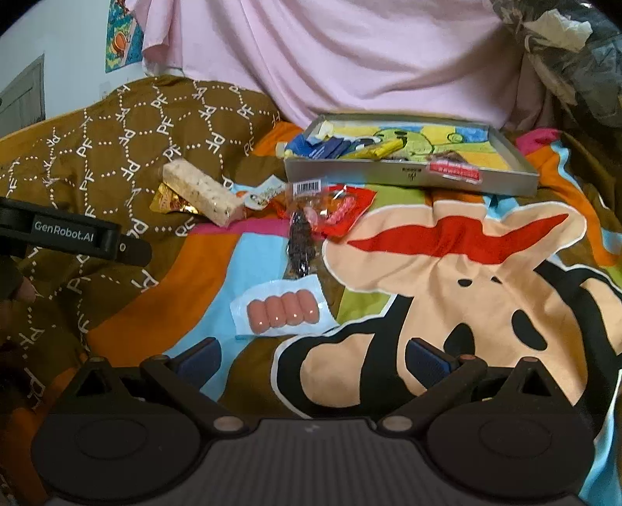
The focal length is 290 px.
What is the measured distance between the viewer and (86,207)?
29.3cm

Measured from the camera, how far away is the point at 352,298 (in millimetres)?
271

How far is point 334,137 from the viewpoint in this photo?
0.45 m

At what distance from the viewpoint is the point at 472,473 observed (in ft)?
0.12

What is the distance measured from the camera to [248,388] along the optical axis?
187mm

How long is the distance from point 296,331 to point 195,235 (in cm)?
17.9

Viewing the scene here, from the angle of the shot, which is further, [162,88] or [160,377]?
[162,88]

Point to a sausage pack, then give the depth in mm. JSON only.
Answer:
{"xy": [282, 311], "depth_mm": 251}

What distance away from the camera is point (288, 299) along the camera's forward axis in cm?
25.9

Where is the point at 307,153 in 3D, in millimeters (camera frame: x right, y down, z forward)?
(-9, -183, 425)

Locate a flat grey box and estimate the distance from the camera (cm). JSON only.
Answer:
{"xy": [408, 177], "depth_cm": 32.9}

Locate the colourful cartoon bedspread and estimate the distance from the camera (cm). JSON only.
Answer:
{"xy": [467, 280], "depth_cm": 24.4}

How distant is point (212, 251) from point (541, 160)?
1.577 feet

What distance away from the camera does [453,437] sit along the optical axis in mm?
47

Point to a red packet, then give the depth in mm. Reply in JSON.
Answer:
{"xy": [338, 212], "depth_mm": 311}

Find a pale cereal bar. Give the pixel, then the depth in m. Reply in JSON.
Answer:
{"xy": [202, 193], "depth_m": 0.321}

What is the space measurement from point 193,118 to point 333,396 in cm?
43.6

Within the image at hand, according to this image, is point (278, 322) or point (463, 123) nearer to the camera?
point (278, 322)

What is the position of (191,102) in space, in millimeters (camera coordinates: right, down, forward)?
(-211, -292, 404)

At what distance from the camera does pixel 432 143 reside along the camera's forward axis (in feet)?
1.46

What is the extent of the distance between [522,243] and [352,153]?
0.24m

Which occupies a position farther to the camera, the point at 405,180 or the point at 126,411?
the point at 405,180
